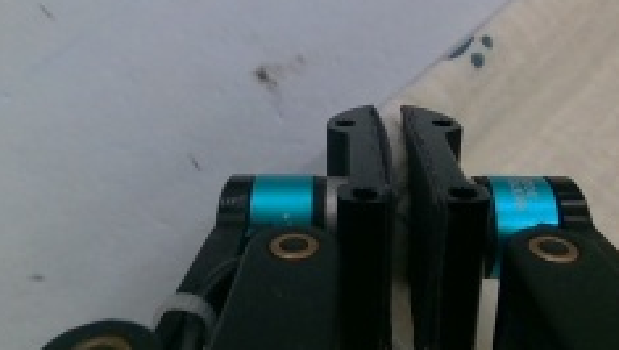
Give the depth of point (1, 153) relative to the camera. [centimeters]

13.0

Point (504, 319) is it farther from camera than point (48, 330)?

no

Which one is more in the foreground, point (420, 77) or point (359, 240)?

point (359, 240)

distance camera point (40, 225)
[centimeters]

12.5

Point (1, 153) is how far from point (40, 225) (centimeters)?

2.0

